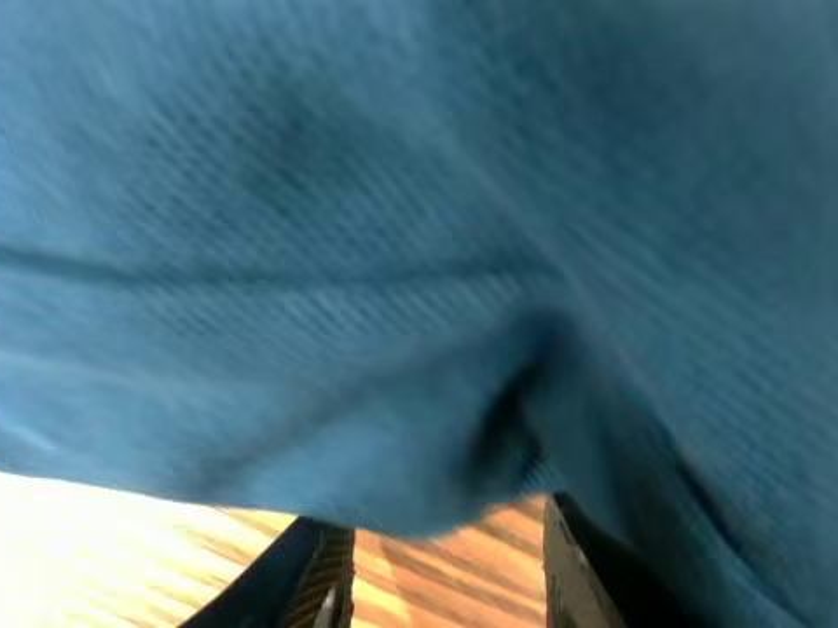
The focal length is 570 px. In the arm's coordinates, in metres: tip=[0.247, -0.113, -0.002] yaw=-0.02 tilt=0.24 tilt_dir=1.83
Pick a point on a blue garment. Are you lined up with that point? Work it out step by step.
Blue garment: at (376, 264)
Spot straight below the gripper: (449, 498)
Error right in the picture ≈ -0.011 m
Error up in the picture ≈ 0.043 m
Picture right, in the arm's axes = (cos(yaw), sin(yaw)) = (cos(-0.02), sin(-0.02)) = (1.000, -0.020)
Picture up, in the arm's axes = (-sin(yaw), cos(yaw)) = (0.020, 1.000)
Move = error right × picture right + error up × picture up = -0.011 × (1.000, -0.020) + 0.043 × (0.020, 1.000) = (-0.010, 0.043) m
Goal = tip + move = (0.247, -0.113) + (-0.010, 0.043) = (0.237, -0.070) m
Length of the move = √((-0.010)² + 0.043²) = 0.044 m
Lined up (within 0.02 m)? 0.044 ≥ 0.02, so no
